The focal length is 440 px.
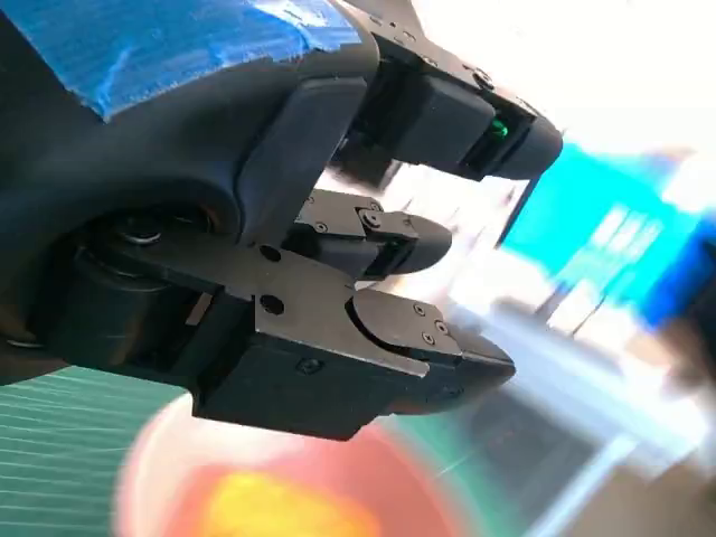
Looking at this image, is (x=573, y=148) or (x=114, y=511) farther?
(x=573, y=148)

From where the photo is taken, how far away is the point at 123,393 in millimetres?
362

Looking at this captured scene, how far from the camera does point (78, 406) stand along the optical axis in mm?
330

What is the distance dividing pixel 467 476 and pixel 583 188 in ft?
2.690

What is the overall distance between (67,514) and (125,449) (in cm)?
6.0

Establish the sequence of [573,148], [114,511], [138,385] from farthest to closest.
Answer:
1. [573,148]
2. [138,385]
3. [114,511]

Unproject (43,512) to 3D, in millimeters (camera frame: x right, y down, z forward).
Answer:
(-182, 140, 253)

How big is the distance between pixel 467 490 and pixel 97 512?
0.328m

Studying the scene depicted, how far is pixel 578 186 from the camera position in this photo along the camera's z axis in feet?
3.387

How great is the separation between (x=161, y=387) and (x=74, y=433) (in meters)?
0.084

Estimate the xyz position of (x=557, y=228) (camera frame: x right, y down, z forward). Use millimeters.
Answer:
(487, -103, 1058)

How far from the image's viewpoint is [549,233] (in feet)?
3.489

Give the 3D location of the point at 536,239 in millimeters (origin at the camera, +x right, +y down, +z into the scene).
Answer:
(441, -77, 1072)

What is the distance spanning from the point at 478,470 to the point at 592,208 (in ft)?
2.600

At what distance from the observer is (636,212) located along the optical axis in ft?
3.351

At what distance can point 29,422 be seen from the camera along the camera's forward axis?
0.989ft

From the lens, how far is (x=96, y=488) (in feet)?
0.915

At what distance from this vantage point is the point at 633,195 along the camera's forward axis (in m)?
1.018

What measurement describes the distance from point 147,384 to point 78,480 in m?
0.110

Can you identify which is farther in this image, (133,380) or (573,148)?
(573,148)

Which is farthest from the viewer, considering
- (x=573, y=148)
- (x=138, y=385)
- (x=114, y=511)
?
(x=573, y=148)

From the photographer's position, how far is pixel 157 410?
0.362m
